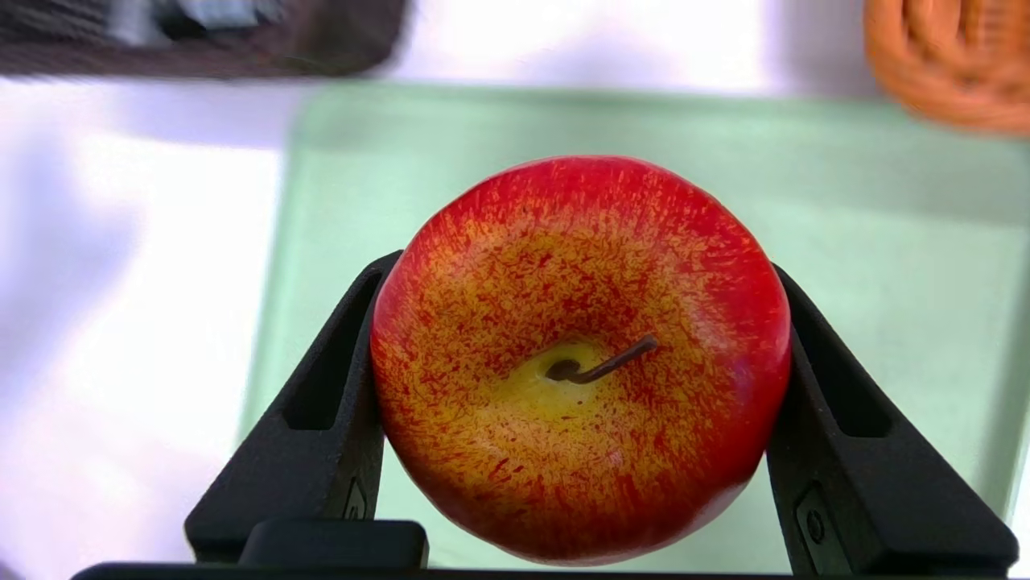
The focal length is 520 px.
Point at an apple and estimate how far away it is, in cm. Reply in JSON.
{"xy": [581, 315], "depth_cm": 8.0}
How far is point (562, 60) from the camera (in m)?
0.28
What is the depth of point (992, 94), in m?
0.14
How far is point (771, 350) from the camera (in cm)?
7.8
